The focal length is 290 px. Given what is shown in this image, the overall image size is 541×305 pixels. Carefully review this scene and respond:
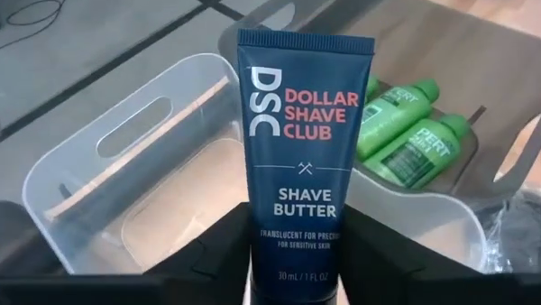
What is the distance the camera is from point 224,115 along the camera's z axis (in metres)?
0.237

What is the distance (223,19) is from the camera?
1.787 metres

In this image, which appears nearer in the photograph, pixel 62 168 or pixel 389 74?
pixel 62 168

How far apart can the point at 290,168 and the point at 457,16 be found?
21.1cm

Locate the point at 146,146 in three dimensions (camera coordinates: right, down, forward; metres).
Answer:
(-0.091, -0.004, 0.213)

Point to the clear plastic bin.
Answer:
[94,187]

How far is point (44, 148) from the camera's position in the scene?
52.21 inches

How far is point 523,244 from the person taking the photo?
0.196 meters

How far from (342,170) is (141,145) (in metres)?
0.169

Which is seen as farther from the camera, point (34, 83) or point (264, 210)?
point (34, 83)

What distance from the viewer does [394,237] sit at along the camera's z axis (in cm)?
7.5

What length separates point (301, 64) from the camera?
0.260 feet

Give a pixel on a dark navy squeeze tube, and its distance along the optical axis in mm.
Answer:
[302, 163], 83 mm

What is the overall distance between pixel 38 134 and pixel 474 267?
1.743 meters

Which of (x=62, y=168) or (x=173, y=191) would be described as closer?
(x=62, y=168)

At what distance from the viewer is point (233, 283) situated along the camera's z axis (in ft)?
0.234

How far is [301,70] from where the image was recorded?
0.080 metres

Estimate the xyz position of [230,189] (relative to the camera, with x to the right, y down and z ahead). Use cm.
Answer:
(-3.2, 2.9, 22.8)

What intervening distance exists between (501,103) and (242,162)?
20.0cm
